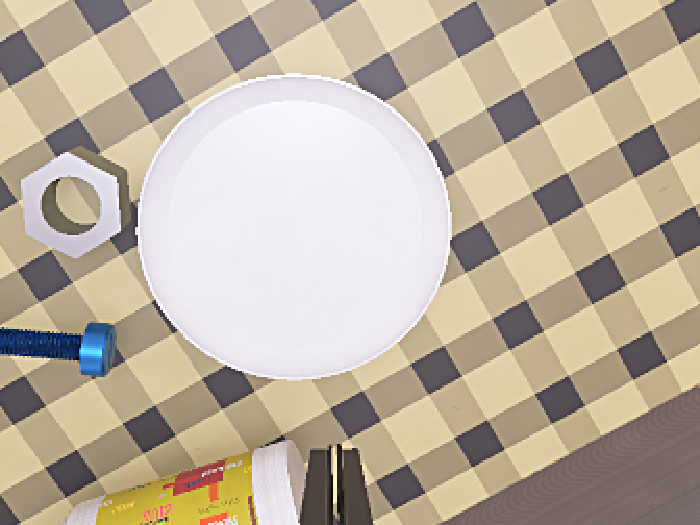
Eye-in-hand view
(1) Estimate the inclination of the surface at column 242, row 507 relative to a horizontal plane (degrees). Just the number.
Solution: 47
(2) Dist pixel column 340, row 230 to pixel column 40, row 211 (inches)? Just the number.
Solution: 5
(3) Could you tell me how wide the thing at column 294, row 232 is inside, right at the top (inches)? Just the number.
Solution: 5
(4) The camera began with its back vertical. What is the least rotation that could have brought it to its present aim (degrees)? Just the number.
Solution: 74
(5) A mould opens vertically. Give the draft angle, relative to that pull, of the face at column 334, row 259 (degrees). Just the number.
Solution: 90
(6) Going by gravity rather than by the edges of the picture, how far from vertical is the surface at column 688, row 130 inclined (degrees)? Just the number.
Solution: 90
